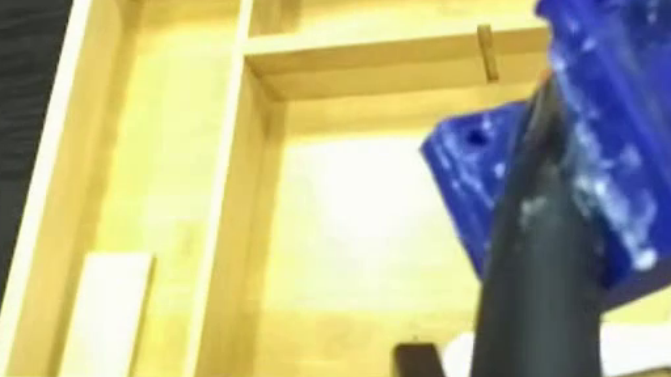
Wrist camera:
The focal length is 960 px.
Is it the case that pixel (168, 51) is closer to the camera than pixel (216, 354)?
No
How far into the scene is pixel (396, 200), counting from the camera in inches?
Relative to the camera, pixel (396, 200) sits at a depth of 14.8 in.
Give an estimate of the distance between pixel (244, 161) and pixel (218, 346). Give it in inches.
Taking depth into account, pixel (244, 161) and pixel (218, 346) are 3.0 in apart.
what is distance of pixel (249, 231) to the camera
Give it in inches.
The camera is separated from pixel (249, 231) by 14.8 in.
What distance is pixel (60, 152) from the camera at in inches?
The estimated depth of pixel (60, 152) from the camera is 15.8 in.
